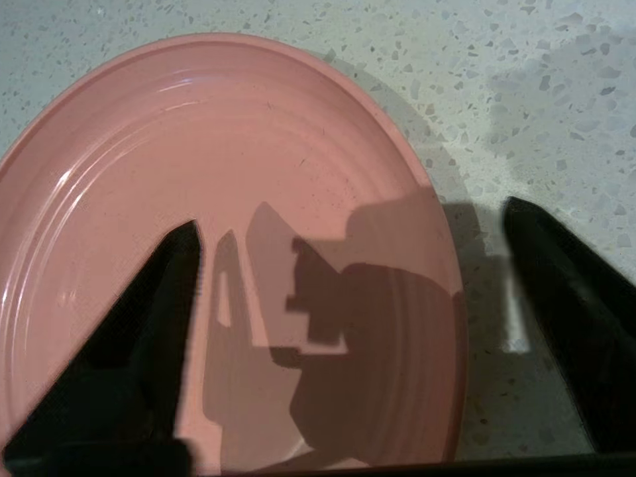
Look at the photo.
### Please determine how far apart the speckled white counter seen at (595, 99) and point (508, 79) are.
1.0 inches

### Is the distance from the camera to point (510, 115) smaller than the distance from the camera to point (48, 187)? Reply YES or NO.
YES

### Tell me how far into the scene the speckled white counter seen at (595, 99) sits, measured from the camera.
4.9 inches

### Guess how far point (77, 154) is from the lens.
7.0 inches

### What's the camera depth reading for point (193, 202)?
6.4 inches

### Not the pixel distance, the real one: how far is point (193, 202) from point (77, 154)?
2.3 inches

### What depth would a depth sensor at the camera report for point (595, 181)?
4.7 inches

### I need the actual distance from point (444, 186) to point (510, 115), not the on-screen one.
1.2 inches

